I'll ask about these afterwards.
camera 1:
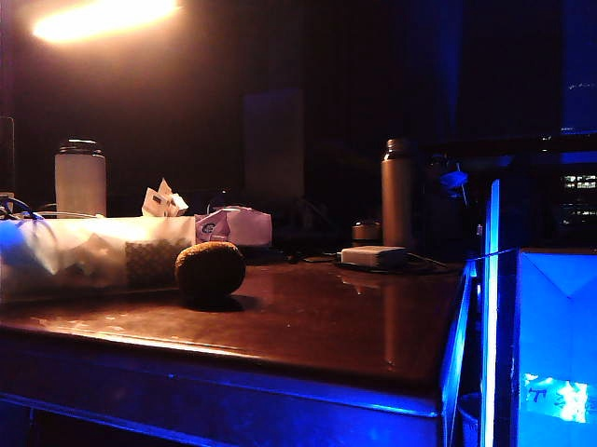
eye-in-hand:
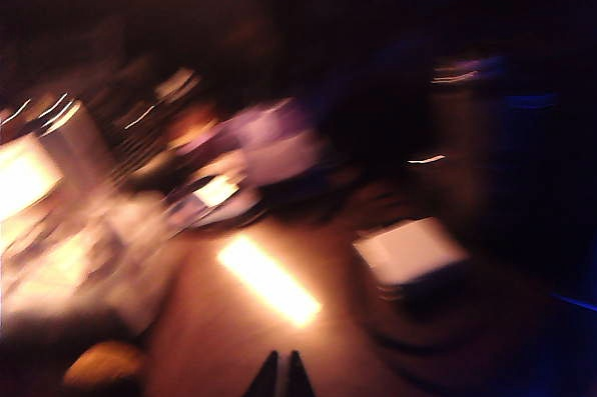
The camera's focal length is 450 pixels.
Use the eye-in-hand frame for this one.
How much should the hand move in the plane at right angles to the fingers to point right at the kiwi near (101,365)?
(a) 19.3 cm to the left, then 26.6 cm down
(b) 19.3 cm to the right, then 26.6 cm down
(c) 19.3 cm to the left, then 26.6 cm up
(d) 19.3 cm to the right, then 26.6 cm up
a
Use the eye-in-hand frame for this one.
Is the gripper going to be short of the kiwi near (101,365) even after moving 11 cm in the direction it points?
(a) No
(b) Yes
b
